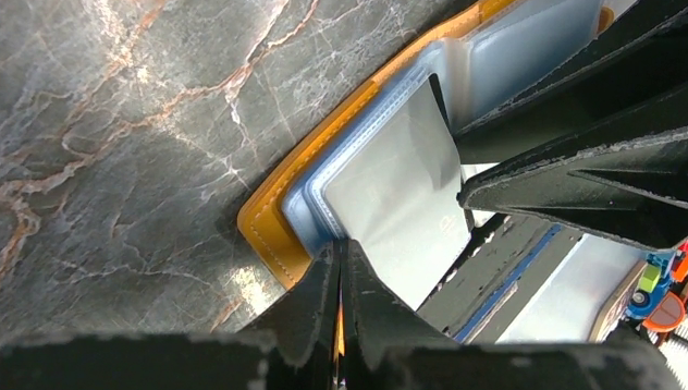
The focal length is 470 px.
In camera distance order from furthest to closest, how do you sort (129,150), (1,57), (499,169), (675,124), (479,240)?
(479,240) → (499,169) → (675,124) → (129,150) → (1,57)

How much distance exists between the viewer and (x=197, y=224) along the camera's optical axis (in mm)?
117

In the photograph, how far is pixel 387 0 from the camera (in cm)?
13.1

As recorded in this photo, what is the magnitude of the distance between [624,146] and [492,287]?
6.50 inches

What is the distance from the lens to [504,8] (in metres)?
0.154

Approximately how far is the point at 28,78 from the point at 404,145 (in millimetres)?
100

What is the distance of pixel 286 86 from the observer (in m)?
0.119

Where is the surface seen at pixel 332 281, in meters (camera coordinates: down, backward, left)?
(0.019, -0.106, 0.003)

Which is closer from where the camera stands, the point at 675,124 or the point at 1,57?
the point at 1,57

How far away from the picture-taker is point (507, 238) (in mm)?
271

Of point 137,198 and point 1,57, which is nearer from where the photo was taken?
point 1,57

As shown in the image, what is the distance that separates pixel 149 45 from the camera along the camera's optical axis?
9.2 centimetres

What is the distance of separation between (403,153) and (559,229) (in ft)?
0.722

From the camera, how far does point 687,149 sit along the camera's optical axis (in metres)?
0.149

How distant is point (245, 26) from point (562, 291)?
0.398m

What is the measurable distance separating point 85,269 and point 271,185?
47 mm

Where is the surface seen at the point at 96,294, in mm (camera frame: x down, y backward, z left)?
(22, -106, 55)

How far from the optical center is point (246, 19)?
0.104 m

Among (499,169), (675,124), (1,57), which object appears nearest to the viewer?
(1,57)

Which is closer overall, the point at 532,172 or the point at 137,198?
the point at 137,198

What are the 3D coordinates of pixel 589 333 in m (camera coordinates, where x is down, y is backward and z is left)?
(0.184, -0.620, -0.325)

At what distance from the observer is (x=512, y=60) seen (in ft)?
0.530

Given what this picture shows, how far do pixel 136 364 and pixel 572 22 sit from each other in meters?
0.182
